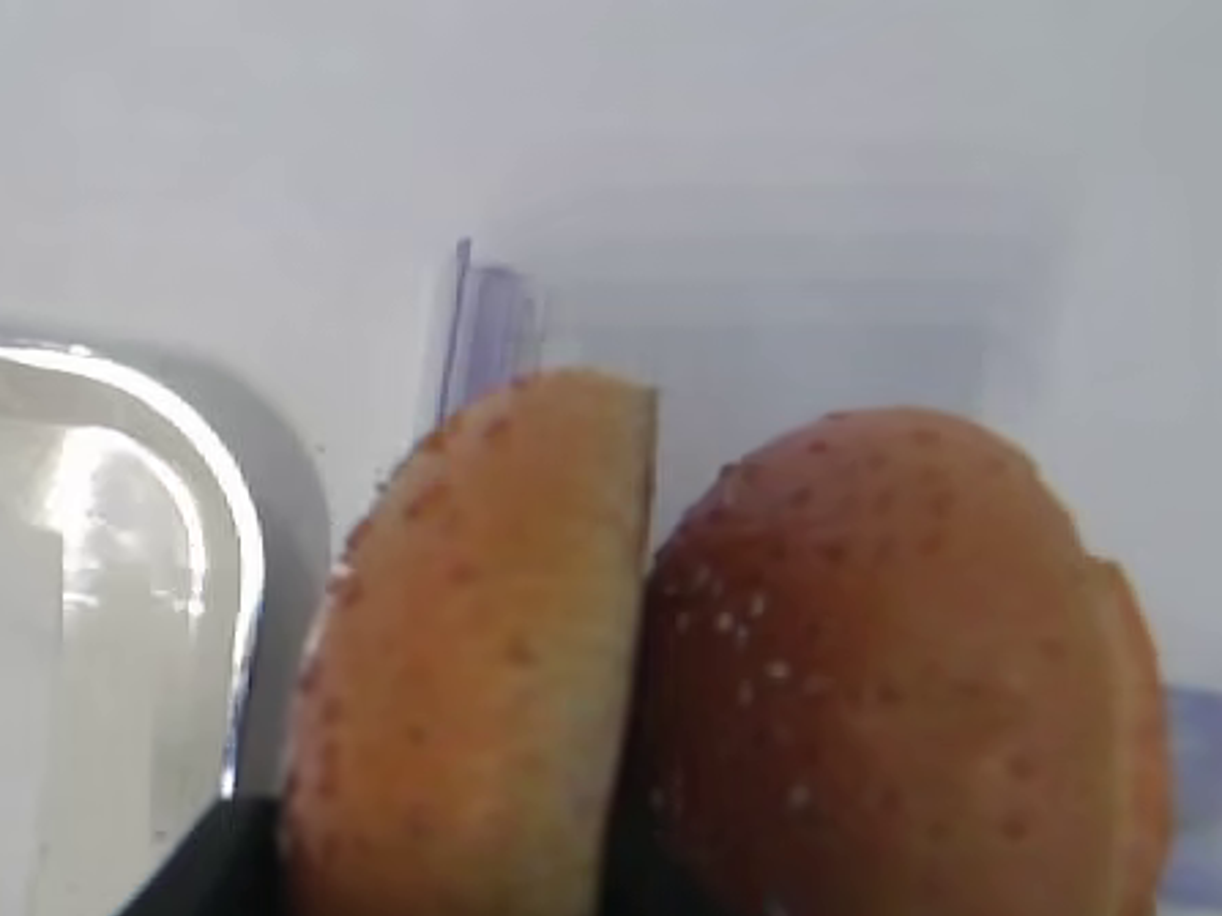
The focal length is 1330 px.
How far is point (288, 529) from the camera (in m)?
0.205
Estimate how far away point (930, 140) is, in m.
0.196
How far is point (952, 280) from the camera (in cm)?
19.9
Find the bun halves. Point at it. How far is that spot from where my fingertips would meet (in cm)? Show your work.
Where the fingertips would meet: at (415, 887), depth ≈ 12.2 cm
Bun halves: at (717, 794), depth ≈ 12.8 cm
Ahead = object depth - fingertip depth = 12.8 - 12.2 = 0.6 cm
Right of the fingertips ≈ 2.9 cm
Down from the fingertips ≈ -0.8 cm
Distance = sqrt(ahead^2 + right^2 + down^2) = sqrt(0.6^2 + 2.9^2 + (-0.8)^2) = 3.1 cm
